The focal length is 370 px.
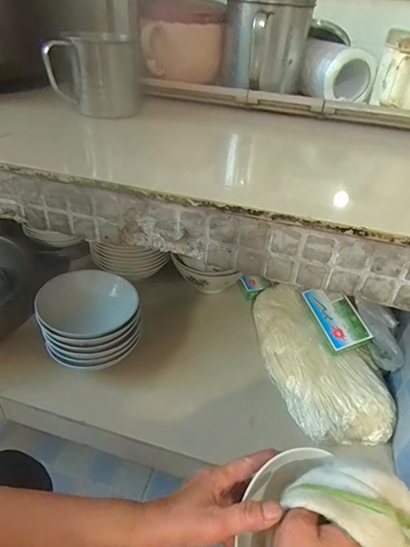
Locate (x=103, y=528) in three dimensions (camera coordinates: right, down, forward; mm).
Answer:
(-88, 222, 319)

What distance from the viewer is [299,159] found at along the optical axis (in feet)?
1.886

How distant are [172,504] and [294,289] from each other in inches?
18.89

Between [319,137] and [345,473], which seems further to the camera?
[319,137]

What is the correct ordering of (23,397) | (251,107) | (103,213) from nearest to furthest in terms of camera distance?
(103,213)
(251,107)
(23,397)

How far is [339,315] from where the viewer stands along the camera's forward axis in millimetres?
600

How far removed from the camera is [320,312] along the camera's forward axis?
2.001ft

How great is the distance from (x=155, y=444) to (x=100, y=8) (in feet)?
2.092

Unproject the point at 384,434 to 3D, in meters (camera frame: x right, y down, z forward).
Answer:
(0.259, 0.233, 0.530)

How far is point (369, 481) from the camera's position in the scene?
33.5cm

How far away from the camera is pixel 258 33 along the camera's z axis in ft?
1.532

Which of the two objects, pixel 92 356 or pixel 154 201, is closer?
pixel 154 201

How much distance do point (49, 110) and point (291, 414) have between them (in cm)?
54.9

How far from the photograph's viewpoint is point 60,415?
54.6 cm

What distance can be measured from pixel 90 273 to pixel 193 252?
32.0 cm

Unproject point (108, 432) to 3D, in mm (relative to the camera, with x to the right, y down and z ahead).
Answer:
(-141, 232, 536)

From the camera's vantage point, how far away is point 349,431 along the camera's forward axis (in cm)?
52.2

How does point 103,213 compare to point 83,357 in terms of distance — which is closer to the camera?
point 103,213

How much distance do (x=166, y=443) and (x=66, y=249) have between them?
51.1cm

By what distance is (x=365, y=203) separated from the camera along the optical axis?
573mm

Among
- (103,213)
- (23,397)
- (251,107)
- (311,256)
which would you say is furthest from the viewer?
(23,397)

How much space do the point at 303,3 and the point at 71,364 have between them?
1.967 ft

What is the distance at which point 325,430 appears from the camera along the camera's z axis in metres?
0.524
